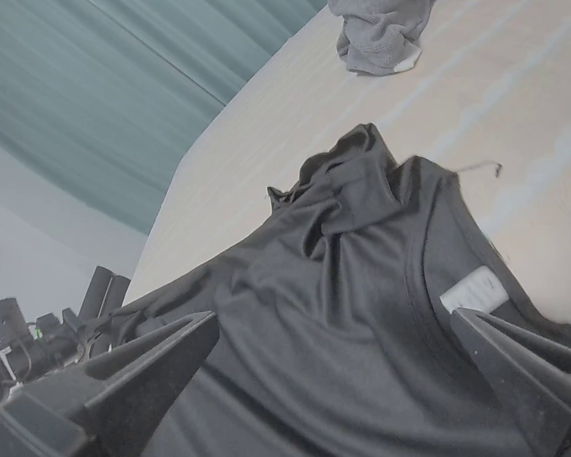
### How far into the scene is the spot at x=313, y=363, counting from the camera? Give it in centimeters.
approx. 18.1 cm

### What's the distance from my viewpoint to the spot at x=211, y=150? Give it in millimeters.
approx. 861 mm

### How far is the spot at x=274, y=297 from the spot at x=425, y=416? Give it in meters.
approx. 0.159 m

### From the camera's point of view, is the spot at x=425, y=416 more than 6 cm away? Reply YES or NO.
YES

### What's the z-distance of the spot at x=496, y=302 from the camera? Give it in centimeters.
approx. 10.7 cm

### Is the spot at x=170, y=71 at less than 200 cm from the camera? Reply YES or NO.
YES

